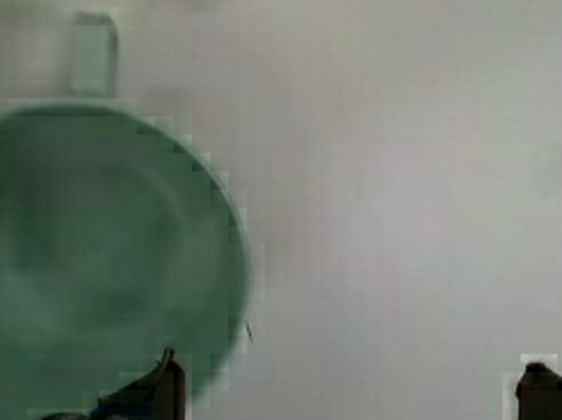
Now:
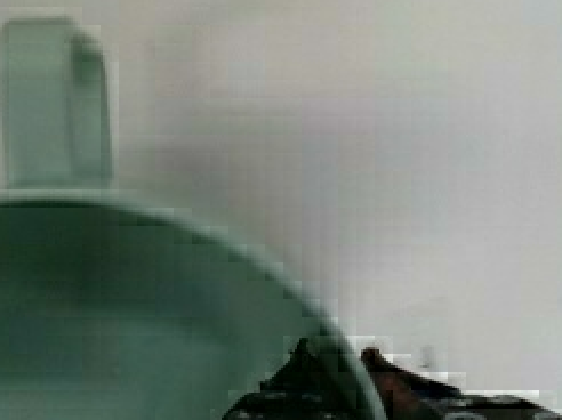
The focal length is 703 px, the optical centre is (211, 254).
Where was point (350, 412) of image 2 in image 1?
on the gripper
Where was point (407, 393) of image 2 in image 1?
on the gripper
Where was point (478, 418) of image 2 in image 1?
on the gripper
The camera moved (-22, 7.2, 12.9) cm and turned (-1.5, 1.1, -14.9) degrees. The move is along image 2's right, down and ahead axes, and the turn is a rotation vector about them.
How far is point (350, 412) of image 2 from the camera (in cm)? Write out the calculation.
Same point in image 1: it moves with the camera, so can't triangulate
Depth ≈ 13.2 cm
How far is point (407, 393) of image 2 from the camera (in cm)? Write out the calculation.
Same point in image 1: it moves with the camera, so can't triangulate
Depth ≈ 15.0 cm
